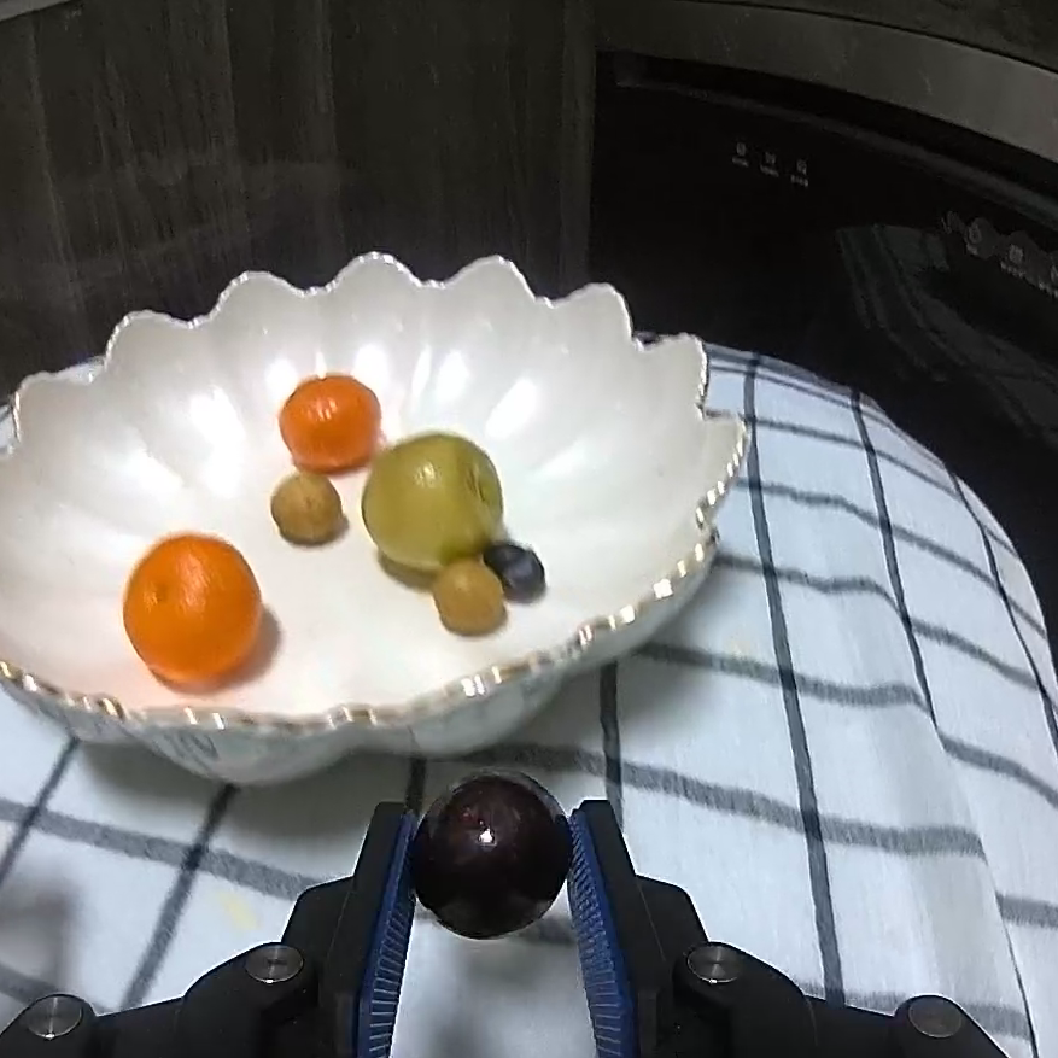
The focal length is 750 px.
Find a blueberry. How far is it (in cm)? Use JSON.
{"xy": [516, 567], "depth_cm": 24.1}
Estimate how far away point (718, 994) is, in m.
0.07
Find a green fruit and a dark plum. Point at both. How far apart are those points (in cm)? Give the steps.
Green fruit: pixel (430, 507), depth ~ 23.6 cm
Dark plum: pixel (490, 849), depth ~ 10.8 cm
Offset in the image plane ~ 7.3 cm
Depth offset = 23.6 - 10.8 = 12.8 cm
Distance = sqrt(offset in the image plane**2 + depth offset**2) = sqrt(7.3**2 + 12.8**2) = 14.7 cm
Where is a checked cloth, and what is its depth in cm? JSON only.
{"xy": [845, 752], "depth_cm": 20.9}
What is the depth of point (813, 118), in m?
0.36
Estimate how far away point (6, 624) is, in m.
0.19
